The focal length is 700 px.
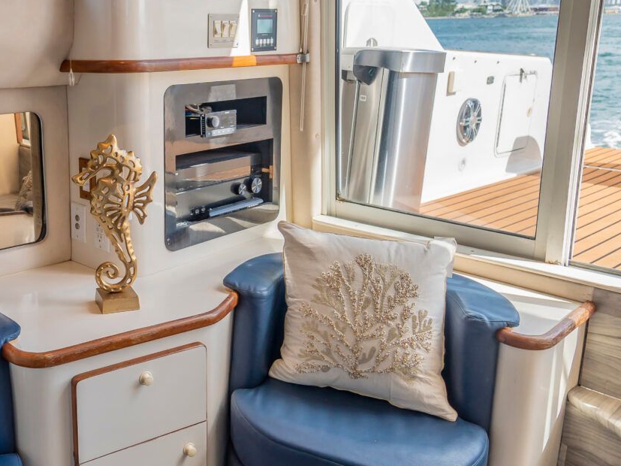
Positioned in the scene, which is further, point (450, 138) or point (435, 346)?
point (450, 138)

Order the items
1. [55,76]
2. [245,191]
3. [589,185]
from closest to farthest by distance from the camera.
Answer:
[55,76]
[245,191]
[589,185]

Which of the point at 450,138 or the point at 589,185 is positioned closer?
the point at 450,138

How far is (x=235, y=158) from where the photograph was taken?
7.58ft

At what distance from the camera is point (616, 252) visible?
2.35 meters

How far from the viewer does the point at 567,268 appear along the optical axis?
2038 millimetres

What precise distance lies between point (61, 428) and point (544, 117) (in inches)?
60.4

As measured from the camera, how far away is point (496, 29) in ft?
6.91

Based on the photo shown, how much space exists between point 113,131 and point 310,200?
0.82 metres

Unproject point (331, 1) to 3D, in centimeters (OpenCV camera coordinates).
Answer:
(7, -78, 242)

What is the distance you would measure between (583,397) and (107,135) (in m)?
1.50

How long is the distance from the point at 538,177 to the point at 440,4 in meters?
0.64

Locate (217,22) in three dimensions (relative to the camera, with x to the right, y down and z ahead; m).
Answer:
(-0.27, -0.61, 2.09)

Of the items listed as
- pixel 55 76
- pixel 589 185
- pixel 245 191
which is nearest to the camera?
pixel 55 76

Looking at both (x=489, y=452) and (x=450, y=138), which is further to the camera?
(x=450, y=138)

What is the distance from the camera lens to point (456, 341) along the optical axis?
1.79 meters

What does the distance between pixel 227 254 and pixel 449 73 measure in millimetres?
1019

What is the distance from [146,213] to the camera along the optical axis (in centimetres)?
193

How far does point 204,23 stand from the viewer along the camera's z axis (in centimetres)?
206

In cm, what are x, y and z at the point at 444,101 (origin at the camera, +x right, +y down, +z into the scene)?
(49, -47, 257)

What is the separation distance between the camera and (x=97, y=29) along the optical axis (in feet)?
6.22

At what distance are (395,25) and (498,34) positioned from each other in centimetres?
46

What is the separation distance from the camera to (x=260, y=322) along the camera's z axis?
1.87m
